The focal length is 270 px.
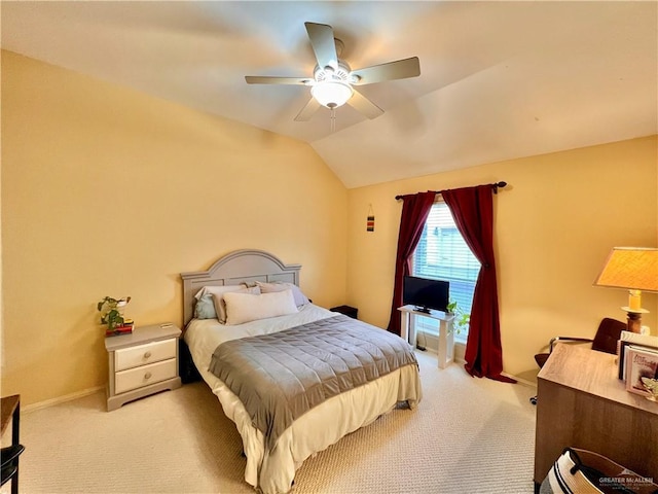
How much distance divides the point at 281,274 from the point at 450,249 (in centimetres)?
226

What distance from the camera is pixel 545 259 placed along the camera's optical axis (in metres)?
2.68

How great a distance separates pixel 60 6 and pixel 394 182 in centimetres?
351

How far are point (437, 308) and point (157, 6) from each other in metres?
3.57

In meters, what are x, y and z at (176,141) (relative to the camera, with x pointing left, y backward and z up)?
(1.65, -2.95, 1.14)

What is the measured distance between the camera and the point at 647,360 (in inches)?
52.0

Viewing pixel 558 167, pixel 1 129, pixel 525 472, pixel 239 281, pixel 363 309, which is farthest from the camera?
pixel 363 309

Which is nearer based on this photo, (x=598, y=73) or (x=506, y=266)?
(x=598, y=73)

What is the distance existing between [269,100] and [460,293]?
10.2 ft

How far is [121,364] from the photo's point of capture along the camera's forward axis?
2.33m

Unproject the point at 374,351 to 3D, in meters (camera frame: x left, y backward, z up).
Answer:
(-0.36, -2.15, -0.82)

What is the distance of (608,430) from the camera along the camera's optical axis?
4.41 feet

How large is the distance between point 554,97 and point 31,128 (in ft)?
14.0

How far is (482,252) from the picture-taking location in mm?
3012

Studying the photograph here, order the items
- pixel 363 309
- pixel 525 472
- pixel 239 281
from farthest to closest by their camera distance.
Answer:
pixel 363 309, pixel 239 281, pixel 525 472

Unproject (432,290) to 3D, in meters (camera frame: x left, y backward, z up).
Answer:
(-1.25, -3.30, -0.53)

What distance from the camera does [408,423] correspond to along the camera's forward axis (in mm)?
2213

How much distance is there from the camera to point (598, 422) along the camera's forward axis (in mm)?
1369

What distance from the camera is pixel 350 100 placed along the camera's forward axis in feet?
6.60

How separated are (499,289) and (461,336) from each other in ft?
2.51

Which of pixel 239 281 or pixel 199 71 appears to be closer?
pixel 199 71

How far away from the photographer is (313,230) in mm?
4176

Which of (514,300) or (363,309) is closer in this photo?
(514,300)
